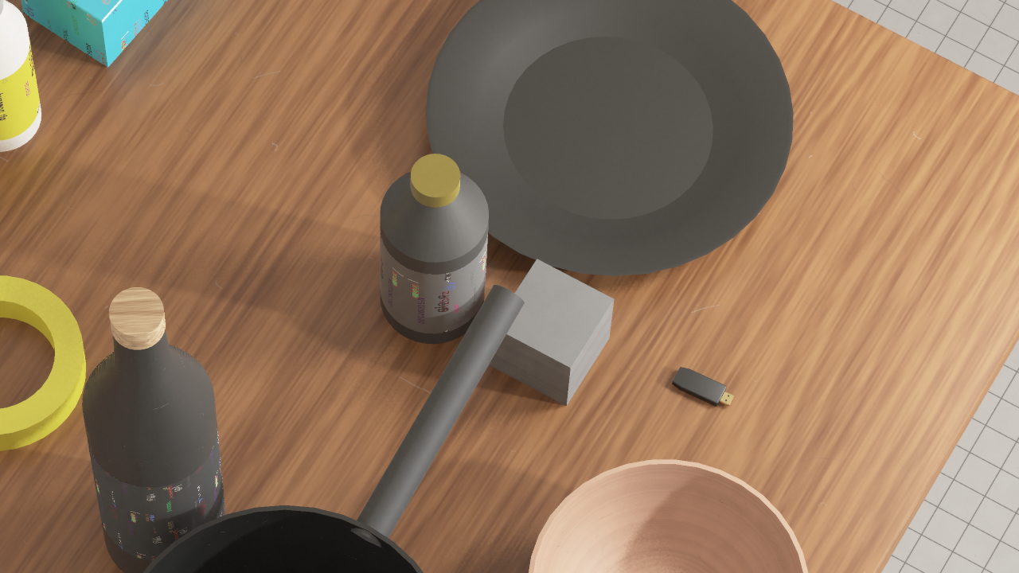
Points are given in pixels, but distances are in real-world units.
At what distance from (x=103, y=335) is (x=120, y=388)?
27.6cm

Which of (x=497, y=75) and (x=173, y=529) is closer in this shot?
(x=173, y=529)

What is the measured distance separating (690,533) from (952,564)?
42.46 inches

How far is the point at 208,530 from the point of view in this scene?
2154mm

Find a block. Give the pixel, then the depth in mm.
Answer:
[555,333], 2282 mm

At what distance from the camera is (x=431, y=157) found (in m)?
2.214

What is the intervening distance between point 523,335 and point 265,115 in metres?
0.256

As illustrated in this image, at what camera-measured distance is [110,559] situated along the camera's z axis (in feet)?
7.425

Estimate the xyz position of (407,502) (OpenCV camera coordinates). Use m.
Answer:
(-0.060, 0.128, 2.166)

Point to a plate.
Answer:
(613, 126)

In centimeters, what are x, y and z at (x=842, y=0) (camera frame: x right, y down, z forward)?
(32.4, -27.9, 357.1)

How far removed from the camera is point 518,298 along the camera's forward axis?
2.195 metres

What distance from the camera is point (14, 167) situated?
2.386m

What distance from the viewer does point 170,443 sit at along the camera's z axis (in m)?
2.086

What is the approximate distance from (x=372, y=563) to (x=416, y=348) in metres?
0.195

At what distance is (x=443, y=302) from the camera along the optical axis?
2.286 metres

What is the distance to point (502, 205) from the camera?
2369 millimetres
